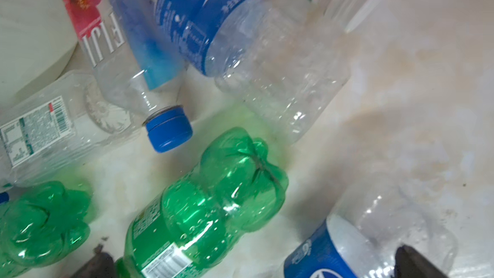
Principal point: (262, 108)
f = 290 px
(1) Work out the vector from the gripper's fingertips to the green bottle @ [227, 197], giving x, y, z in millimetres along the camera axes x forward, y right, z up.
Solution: [79, -15, -4]
